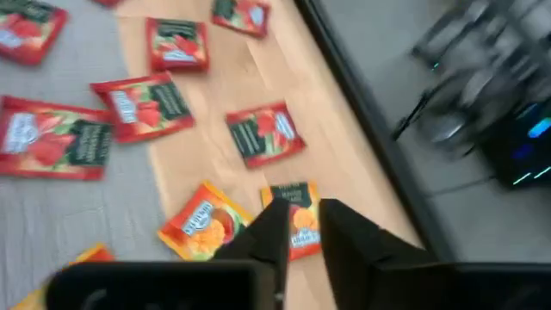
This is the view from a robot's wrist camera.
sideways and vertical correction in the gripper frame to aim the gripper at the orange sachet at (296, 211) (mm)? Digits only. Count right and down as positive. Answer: (7, 99)
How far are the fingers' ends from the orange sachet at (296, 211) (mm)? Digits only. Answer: 184
